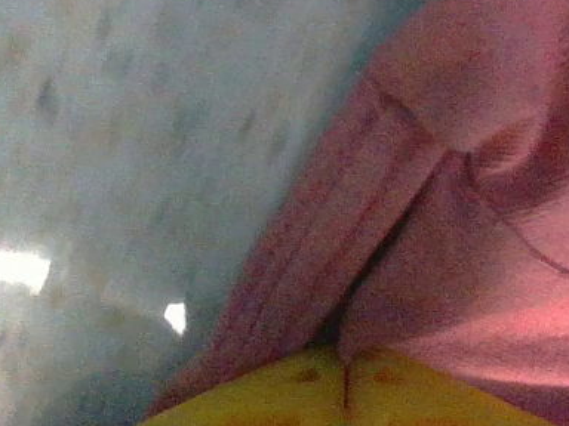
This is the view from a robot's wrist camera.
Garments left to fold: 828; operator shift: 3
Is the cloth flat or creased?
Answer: The cloth is creased, with visible folds.
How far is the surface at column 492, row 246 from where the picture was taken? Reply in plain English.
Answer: In camera coordinates, the surface at column 492, row 246 has a depth of 7.8 cm.
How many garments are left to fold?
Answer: There are 828 garments left to fold.
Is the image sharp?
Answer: No, the image is blurry and grainy.
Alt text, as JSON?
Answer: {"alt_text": "Pink fabric with a ribbed band above yellow gripper jaws, beside a shiny grey speckled surface"}
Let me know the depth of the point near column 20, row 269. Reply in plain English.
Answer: The picture puts the point near column 20, row 269 at a depth of 8.3 cm.
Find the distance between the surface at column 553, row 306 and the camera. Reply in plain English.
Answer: From where the picture was taken, the surface at column 553, row 306 is about 8.5 cm away.
